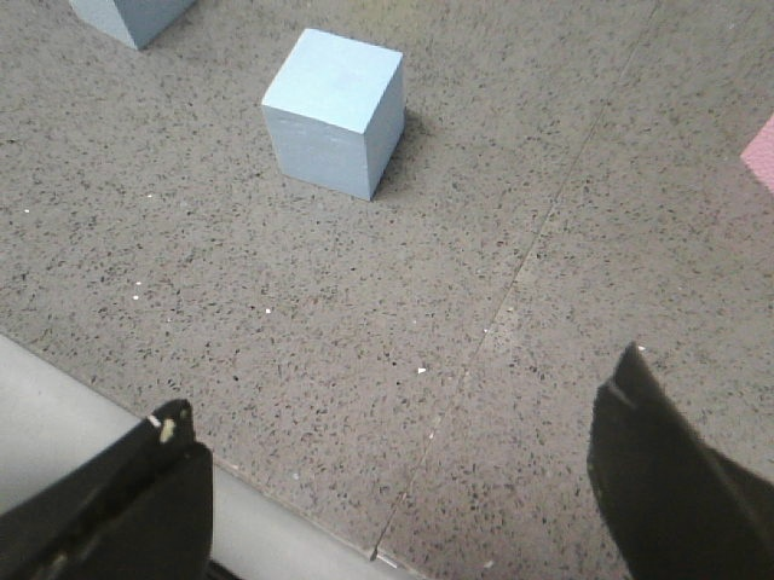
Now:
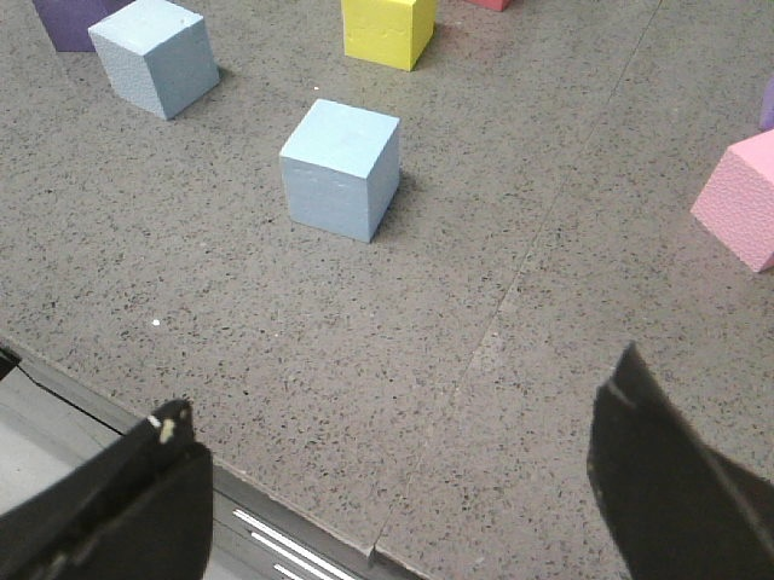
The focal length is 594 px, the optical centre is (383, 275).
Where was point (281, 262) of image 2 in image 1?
[271, 225]
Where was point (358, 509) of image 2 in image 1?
[358, 508]
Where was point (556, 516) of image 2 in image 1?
[572, 516]
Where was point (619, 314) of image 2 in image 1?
[652, 285]
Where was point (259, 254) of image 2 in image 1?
[247, 215]
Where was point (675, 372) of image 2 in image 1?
[711, 353]
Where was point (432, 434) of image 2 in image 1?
[439, 425]
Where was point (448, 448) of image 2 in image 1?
[456, 441]
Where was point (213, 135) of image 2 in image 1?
[191, 68]
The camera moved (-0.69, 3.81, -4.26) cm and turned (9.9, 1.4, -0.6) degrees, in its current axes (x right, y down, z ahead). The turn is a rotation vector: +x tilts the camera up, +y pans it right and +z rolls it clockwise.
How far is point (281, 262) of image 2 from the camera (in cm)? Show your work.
In image 1: (271, 225)
Lens distortion: small
Without the rotation = (271, 225) rotated by (-9.9, -1.4, 0.6) degrees = (256, 327)
Disparity in y = 327 − 262 = 65 px
Pixels from centre = 327 − 275 = 52 px
Depth = (focal length × move down − pixels from centre × move ahead) ÷ disparity = (594 × 3.81 − 52 × (-4.26)) ÷ 65 = (2263.14 − (-221.52)) ÷ 65 = 2484.66 ÷ 65 = 38.2 cm
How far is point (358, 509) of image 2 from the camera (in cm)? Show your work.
In image 1: (358, 508)
Lens distortion: small
Without the rotation = (358, 508) rotated by (-9.9, -1.4, 0.6) degrees = (337, 636)
Disparity in y = 636 − 509 = 127 px
Pixels from centre = 636 − 275 = 361 px
Depth = (focal length × move down − pixels from centre × move ahead) ÷ disparity = (594 × 3.81 − 361 × (-4.26)) ÷ 127 = (2263.14 − (-1537.86)) ÷ 127 = 3801 ÷ 127 = 29.9 cm
